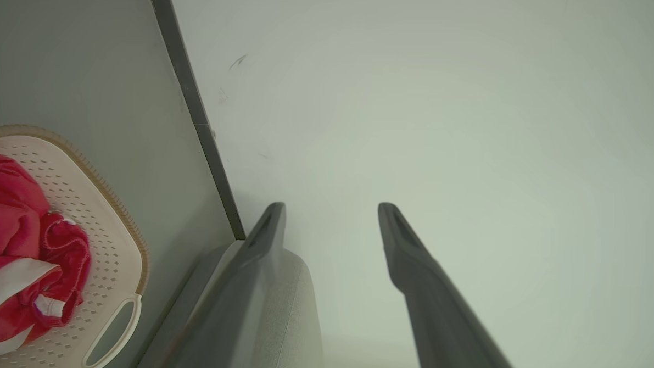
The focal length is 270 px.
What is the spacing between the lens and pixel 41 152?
1.050ft

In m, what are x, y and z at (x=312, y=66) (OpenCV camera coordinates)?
(-0.035, -0.295, 0.673)

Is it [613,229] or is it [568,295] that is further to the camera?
[568,295]

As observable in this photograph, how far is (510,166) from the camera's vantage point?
730mm

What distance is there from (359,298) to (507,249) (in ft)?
2.099

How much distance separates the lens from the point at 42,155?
0.324 metres

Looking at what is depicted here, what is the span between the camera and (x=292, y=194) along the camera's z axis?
0.909 m

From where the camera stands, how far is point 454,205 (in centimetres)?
83.3

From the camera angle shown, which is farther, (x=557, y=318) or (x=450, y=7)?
(x=557, y=318)

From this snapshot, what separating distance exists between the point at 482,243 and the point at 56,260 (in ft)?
3.571

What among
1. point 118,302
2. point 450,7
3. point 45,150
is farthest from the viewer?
point 450,7

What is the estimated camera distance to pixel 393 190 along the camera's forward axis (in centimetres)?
84.0

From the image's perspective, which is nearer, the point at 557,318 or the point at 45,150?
the point at 45,150

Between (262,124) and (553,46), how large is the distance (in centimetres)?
73.9

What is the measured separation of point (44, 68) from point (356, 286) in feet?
3.695

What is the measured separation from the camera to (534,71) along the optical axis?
593 millimetres

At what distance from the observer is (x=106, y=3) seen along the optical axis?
0.514m

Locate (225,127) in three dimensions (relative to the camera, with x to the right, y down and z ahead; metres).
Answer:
(-0.299, -0.169, 0.802)

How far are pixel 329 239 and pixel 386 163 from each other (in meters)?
0.383

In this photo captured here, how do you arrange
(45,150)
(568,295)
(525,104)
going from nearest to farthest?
(45,150) < (525,104) < (568,295)

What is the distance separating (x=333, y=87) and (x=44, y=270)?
647 mm

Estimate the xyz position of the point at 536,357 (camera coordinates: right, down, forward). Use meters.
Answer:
(1.077, 0.897, 1.252)

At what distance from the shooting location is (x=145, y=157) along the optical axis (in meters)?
0.636
